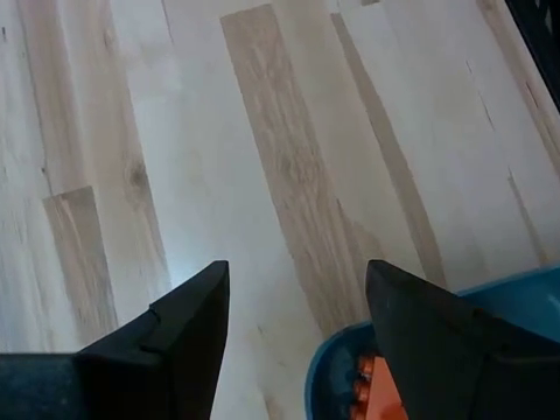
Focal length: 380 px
Prompt: Tell me how far into the scene the surface at [280, 98] sits, measured from the camera.
Response: Approximately 30.5 cm

Prompt: State how much farther from the camera the surface at [484, 124] is than the surface at [217, 404].
Response: Approximately 4.4 cm

Prompt: So how far away from us is the surface at [218, 106] in this picture?
Response: Approximately 30.3 cm

Prompt: What's the camera's distance to the surface at [149, 79]?
Response: Approximately 30.7 cm

Prompt: If I'm looking through this camera, how far away is the surface at [495, 166]?
Response: Approximately 29.4 cm

Prompt: So how far away from us is the surface at [259, 133] in this picture?
Response: Approximately 29.8 cm

